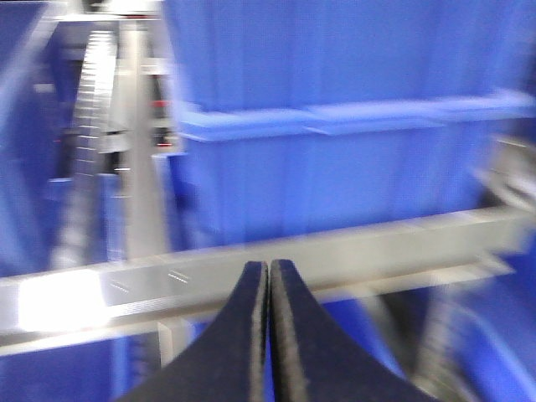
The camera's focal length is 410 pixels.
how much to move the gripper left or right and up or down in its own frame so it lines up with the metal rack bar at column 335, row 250 87 millimetres to the right, 184 millimetres down
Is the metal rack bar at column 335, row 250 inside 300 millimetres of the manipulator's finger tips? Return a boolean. false
